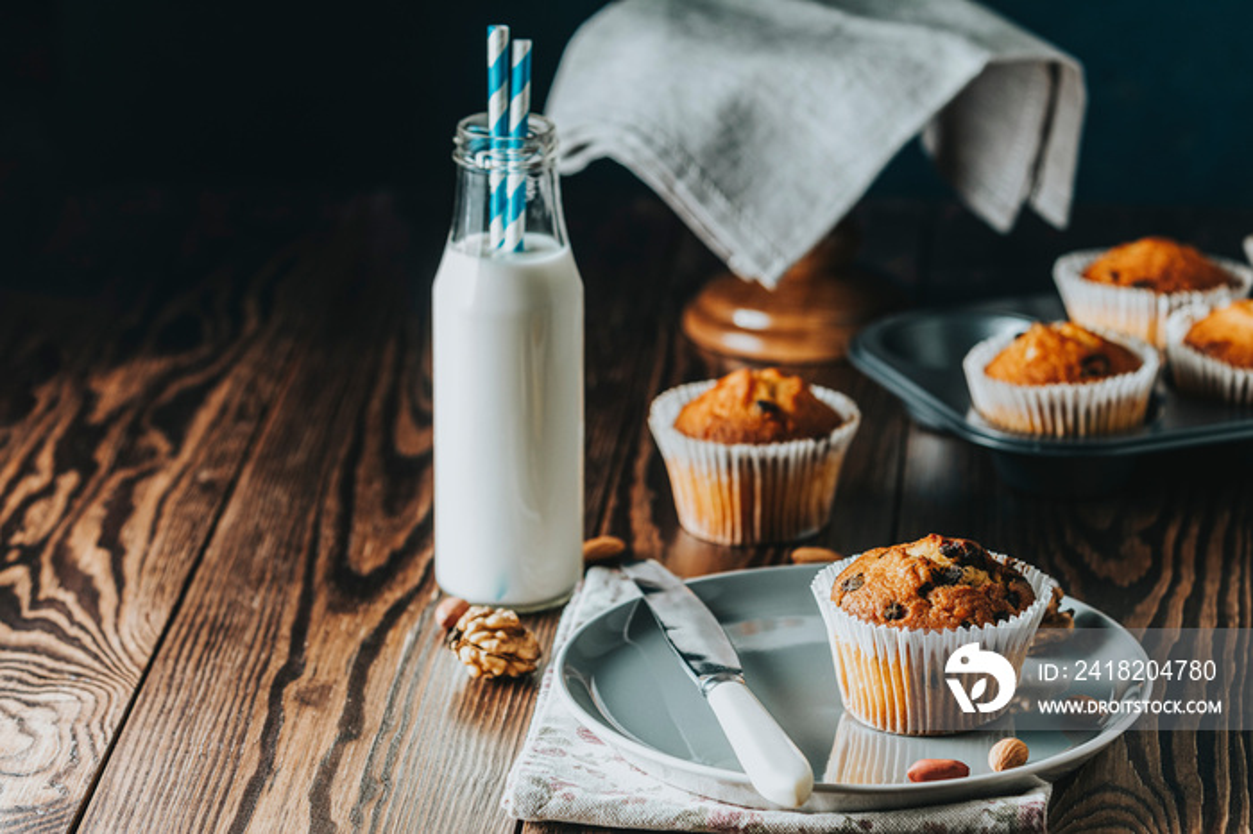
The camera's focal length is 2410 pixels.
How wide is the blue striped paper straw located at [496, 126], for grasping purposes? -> 0.6 cm
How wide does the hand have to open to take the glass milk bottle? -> 5.1 cm
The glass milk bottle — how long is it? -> 17.0 cm
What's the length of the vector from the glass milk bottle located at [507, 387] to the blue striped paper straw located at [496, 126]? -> 9.2 cm
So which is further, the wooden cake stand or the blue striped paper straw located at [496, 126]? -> The wooden cake stand
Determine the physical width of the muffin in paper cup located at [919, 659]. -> 6.1 cm
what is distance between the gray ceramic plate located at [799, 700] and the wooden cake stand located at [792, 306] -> 40.2 cm
